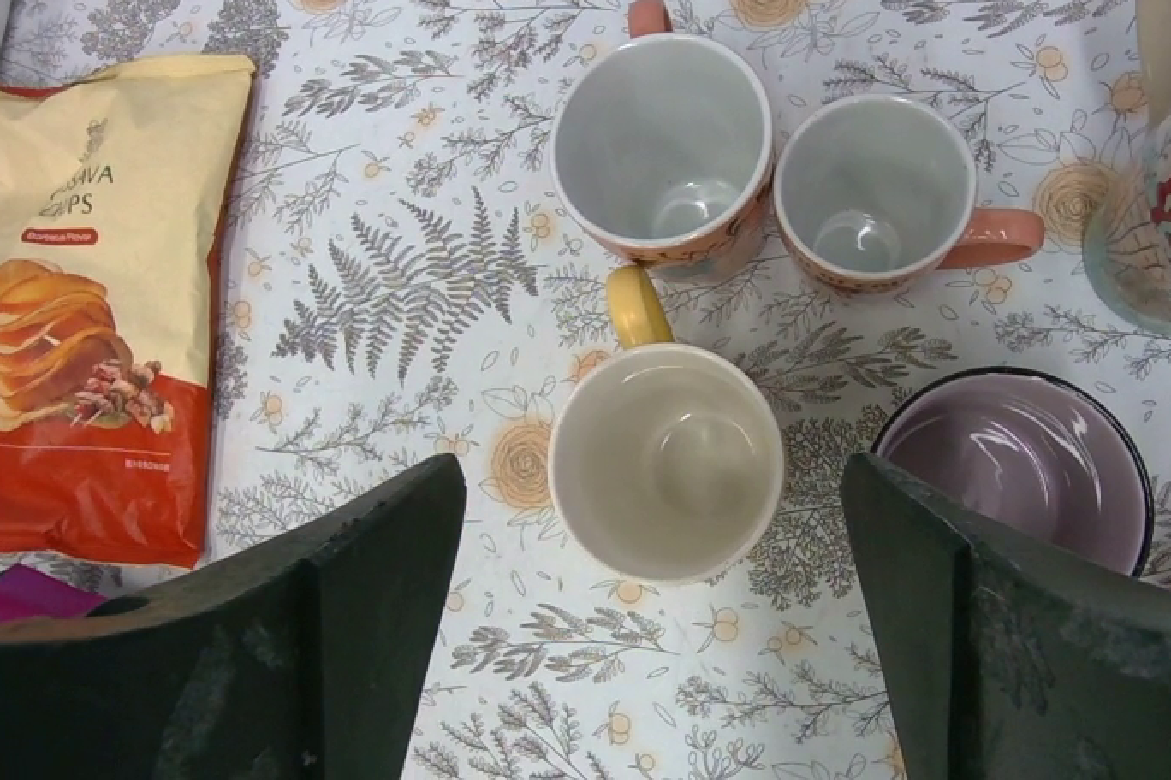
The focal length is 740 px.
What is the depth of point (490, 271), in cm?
38.3
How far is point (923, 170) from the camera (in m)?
0.282
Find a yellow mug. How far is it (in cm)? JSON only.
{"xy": [666, 450], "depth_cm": 35.0}
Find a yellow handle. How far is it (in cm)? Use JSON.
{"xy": [636, 310], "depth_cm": 26.3}
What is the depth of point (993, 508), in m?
0.313
